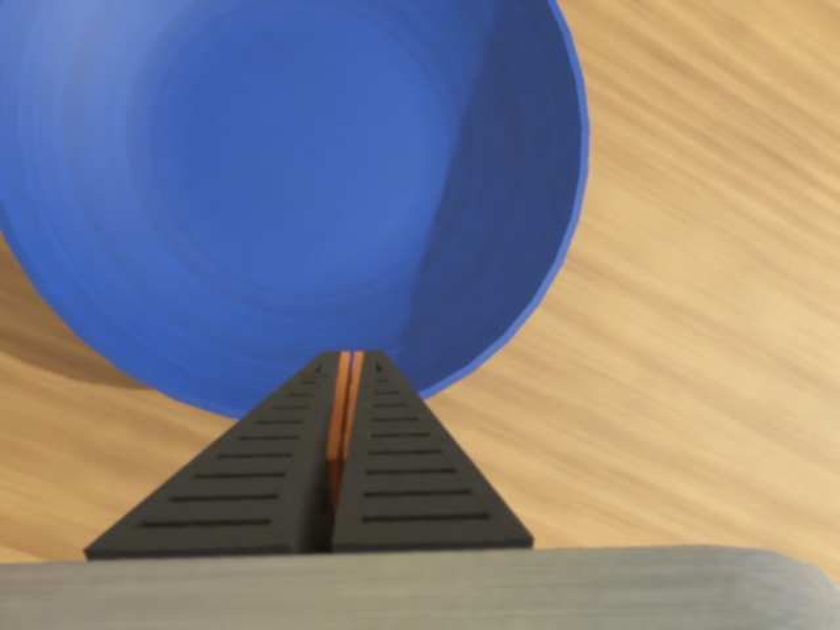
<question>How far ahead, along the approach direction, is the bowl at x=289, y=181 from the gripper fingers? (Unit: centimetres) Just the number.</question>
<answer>10.9</answer>
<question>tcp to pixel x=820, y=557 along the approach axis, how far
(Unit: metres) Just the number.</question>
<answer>0.075</answer>
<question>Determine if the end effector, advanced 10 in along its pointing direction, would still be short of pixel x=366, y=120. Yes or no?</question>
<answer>No</answer>
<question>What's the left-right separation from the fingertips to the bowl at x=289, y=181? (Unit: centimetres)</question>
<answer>left by 2.9</answer>
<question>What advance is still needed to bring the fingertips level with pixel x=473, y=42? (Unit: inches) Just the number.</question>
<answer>5.3</answer>
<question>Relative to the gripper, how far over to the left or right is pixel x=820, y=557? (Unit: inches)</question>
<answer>right by 7.7</answer>
